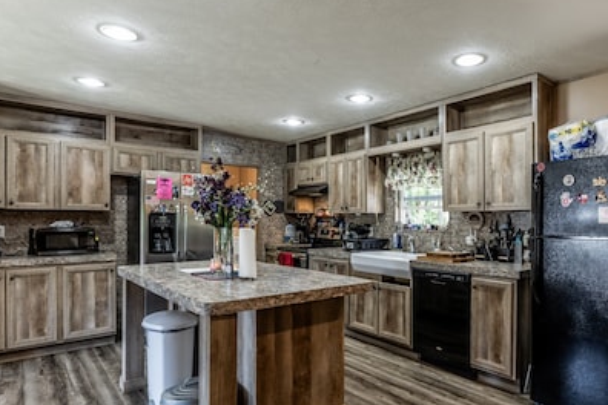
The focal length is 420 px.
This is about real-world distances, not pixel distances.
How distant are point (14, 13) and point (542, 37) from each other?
124 inches

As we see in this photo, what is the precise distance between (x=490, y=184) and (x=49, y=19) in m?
3.29

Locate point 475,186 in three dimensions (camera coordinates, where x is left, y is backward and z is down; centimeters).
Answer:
(-155, -362, -14)

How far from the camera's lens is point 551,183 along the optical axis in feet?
8.48

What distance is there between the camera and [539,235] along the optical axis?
104 inches

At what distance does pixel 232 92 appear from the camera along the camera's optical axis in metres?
4.08

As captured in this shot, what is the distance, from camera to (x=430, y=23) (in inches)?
99.6

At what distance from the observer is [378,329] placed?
4.08m

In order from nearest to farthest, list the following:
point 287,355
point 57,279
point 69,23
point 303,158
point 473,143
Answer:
1. point 287,355
2. point 69,23
3. point 473,143
4. point 57,279
5. point 303,158

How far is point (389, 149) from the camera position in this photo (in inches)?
182

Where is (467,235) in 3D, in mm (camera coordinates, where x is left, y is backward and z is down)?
(-1650, -4001, 330)

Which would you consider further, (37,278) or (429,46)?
(37,278)

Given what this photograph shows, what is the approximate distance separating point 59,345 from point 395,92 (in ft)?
13.3

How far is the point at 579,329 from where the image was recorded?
2354 millimetres

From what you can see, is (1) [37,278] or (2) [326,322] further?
(1) [37,278]

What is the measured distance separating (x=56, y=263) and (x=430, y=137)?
3828 millimetres

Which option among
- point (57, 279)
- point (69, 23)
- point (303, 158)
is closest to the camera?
point (69, 23)

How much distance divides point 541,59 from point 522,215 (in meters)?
1.32

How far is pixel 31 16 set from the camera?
109 inches

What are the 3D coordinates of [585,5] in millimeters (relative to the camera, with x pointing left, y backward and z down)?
(-1553, -2193, -1082)

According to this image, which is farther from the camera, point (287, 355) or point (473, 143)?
point (473, 143)

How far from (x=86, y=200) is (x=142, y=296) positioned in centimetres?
193

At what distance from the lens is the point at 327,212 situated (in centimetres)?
559
